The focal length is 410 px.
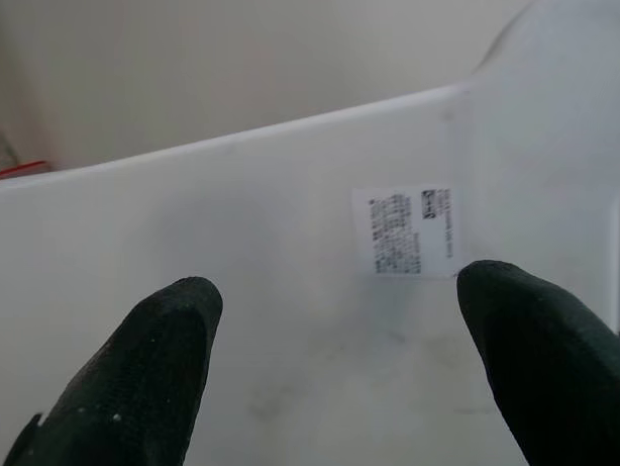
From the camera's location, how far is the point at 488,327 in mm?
85

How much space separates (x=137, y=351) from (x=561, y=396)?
0.221 feet

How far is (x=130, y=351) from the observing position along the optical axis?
0.068m

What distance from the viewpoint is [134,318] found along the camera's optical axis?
0.080 metres

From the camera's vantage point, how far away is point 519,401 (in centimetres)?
7.3

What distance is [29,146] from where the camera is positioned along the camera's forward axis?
94.6 cm

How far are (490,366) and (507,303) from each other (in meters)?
0.015

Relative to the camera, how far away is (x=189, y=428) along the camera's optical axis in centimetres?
7.7

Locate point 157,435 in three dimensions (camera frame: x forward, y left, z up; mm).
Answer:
(62, 23, -31)

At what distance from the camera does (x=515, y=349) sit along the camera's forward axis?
7.4cm

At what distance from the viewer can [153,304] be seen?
0.273 ft

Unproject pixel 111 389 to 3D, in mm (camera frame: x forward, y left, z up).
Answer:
(61, 30, -23)

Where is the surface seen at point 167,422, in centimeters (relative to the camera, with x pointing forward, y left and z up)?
(6.5, 2.3, -3.0)

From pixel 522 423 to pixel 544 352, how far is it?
15 mm

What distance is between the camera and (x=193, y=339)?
0.262ft

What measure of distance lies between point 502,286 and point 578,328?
1.9 cm
